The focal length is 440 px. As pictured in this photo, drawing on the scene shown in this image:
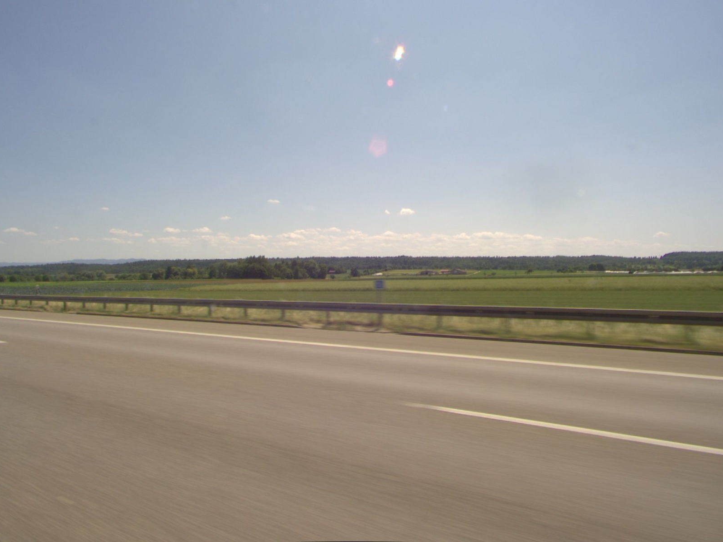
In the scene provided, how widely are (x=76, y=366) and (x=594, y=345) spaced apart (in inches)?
428

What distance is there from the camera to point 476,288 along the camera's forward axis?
67.9 m

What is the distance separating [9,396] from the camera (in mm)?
5860

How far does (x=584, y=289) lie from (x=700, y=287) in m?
12.7

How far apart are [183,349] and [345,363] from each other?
13.9 feet

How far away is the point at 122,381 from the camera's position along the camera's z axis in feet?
22.2

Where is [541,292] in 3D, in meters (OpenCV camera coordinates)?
(22.84, 2.70, 57.01)

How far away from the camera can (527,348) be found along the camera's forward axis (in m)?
10.4

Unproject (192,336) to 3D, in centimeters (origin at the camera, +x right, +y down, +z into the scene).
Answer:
(-489, 182, 1263)

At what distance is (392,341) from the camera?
1161cm

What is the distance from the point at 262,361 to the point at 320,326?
6470 mm

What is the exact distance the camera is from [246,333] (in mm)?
13541

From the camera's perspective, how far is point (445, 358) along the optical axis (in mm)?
8952

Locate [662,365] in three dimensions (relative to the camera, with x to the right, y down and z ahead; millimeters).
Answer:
(5537, 1673, 8283)

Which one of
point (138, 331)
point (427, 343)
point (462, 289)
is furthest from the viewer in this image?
point (462, 289)

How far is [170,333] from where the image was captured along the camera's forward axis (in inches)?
526

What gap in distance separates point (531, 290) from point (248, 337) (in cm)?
5843

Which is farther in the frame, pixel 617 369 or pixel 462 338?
pixel 462 338

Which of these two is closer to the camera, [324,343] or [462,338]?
[324,343]

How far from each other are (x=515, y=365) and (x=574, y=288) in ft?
195

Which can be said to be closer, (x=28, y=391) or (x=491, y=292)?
(x=28, y=391)

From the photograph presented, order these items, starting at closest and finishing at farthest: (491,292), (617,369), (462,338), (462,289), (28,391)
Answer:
1. (28,391)
2. (617,369)
3. (462,338)
4. (491,292)
5. (462,289)

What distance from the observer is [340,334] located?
13.1 meters
